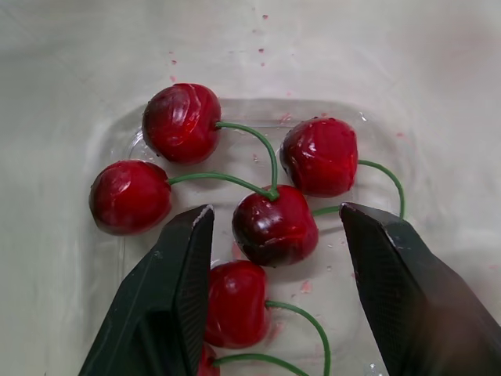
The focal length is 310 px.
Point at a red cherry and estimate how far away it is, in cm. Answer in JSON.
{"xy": [318, 154], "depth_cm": 11.3}
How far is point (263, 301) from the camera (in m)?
0.113
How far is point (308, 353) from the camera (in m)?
0.120
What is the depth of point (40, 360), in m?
0.117
